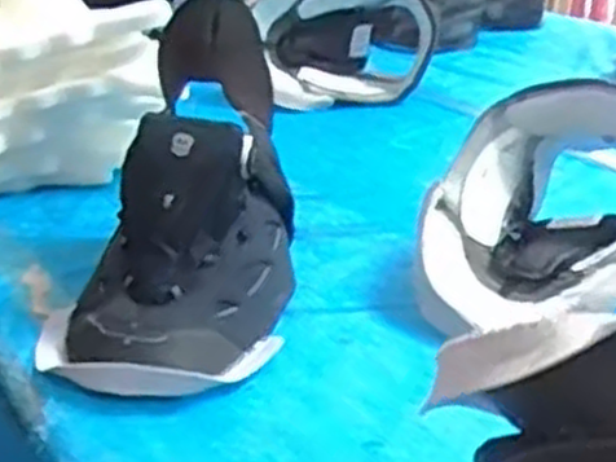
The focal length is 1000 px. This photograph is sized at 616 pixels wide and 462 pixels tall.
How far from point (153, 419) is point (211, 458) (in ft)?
0.200

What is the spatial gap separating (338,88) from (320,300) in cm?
53.9

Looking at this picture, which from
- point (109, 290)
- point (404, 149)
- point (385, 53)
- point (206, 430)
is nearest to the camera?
point (206, 430)

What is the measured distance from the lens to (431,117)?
1.287 metres

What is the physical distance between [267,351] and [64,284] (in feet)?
0.765

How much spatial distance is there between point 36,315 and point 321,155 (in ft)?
1.477

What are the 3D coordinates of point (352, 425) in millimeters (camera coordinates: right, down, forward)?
(30, 134, 701)

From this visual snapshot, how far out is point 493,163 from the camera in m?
0.903

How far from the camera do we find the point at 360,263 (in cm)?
92.1

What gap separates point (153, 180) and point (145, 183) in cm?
1.5

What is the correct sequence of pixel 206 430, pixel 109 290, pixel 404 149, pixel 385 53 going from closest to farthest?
pixel 206 430, pixel 109 290, pixel 404 149, pixel 385 53

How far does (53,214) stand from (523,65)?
0.773 meters

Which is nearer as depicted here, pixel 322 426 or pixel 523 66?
pixel 322 426

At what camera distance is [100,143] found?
1100 mm

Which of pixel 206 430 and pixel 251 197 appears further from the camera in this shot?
pixel 251 197

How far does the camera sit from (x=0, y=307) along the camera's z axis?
0.838 meters

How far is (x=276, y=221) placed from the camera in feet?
2.779

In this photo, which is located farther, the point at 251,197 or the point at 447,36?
the point at 447,36

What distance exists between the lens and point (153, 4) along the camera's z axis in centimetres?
108.9

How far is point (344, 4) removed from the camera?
51.92 inches

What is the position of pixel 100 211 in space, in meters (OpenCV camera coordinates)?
(-0.221, -0.021, 1.045)

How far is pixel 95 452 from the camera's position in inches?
26.80

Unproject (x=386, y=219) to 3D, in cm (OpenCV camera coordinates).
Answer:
(7.9, -1.2, 103.6)
